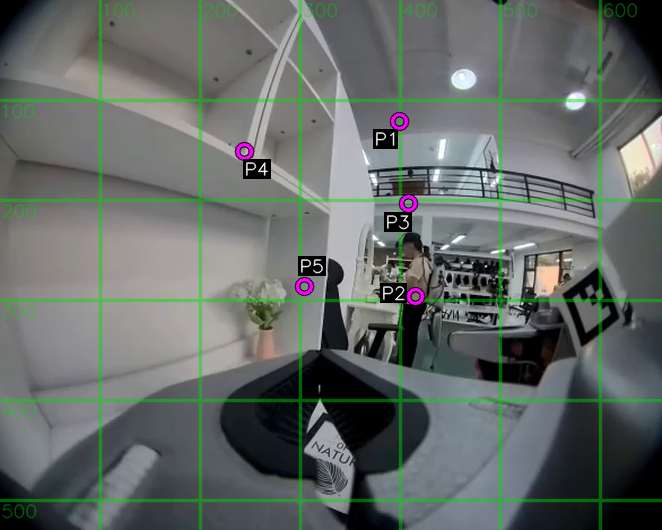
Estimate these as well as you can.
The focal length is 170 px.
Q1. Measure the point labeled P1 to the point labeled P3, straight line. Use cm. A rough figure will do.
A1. About 247 cm.

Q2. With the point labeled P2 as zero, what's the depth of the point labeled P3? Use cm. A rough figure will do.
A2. About 238 cm.

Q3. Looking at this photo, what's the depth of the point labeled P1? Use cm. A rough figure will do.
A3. About 377 cm.

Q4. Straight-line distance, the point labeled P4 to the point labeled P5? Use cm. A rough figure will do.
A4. About 39 cm.

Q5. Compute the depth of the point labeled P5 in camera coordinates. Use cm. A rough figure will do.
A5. About 52 cm.

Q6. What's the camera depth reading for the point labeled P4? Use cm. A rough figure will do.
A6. About 21 cm.

